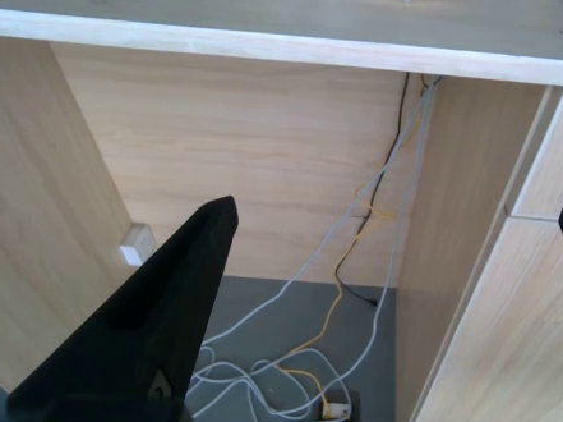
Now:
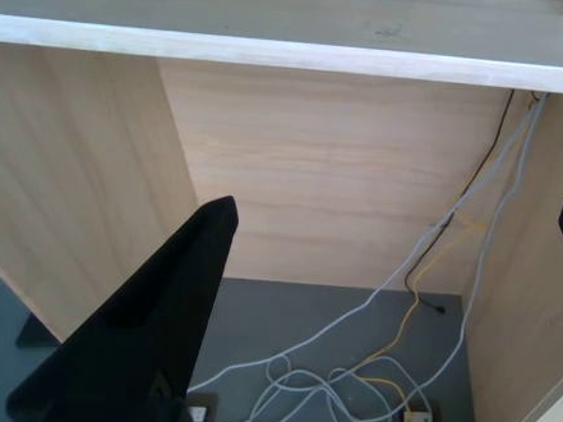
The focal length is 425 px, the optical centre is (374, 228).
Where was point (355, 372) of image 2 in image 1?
[278, 364]
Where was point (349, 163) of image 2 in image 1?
[259, 153]
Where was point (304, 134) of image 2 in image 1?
[210, 124]
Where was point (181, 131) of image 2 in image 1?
[90, 120]
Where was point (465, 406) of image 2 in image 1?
[386, 398]
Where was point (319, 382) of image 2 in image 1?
[240, 374]
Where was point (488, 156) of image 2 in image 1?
[395, 146]
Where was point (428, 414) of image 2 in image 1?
[347, 406]
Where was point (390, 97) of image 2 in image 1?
[287, 86]
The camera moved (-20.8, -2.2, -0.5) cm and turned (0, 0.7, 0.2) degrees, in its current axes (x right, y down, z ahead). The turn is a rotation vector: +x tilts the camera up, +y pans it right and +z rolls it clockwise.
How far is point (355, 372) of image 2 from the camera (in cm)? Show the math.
Same point in image 1: (278, 364)
Lens distortion: small
Corrected for the turn = (278, 364) rotated by (0, -0.7, -0.2) degrees = (273, 365)
Disparity in x = 273 - 355 = -82 px
Pixels from centre = 273 - 374 = -101 px
Depth = (focal length * move right - pixels from centre * move ahead) / disparity = (425 * (-20.8) - (-101) * (-0.5)) / (-82) = (-8840 - 50.5) / (-82) = -8890.5 / (-82) = 108.4 cm
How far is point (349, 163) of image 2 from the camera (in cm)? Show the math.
Same point in image 1: (259, 153)
Lens distortion: small
Corrected for the turn = (259, 153) rotated by (0, -0.7, -0.2) degrees = (253, 153)
Disparity in x = 253 - 349 = -96 px
Pixels from centre = 253 - 374 = -121 px
Depth = (focal length * move right - pixels from centre * move ahead) / disparity = (425 * (-20.8) - (-121) * (-0.5)) / (-96) = (-8840 - 60.5) / (-96) = -8900.5 / (-96) = 92.7 cm
